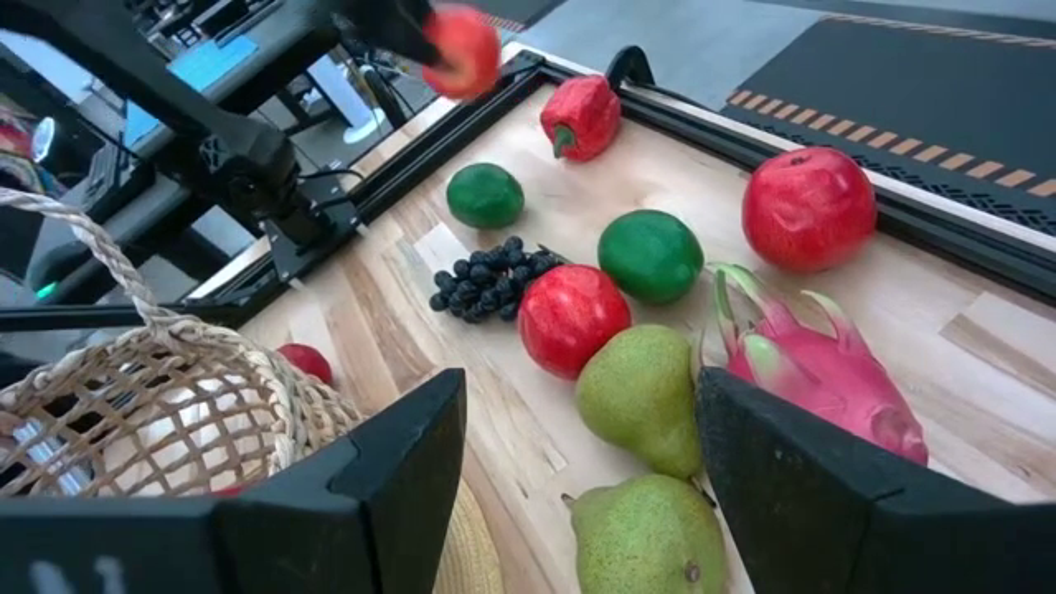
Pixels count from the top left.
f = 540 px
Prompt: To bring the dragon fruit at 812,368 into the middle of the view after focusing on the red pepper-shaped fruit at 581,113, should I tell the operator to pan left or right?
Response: right

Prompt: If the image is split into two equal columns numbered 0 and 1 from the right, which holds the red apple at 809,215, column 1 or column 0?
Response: column 0

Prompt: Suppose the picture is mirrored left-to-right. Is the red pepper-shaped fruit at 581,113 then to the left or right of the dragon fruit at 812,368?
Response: right

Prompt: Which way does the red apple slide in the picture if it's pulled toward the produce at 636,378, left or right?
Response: left

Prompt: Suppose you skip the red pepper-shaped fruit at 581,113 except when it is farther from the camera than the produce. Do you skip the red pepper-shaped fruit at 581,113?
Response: no

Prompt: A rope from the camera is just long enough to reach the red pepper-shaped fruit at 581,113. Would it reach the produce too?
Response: yes

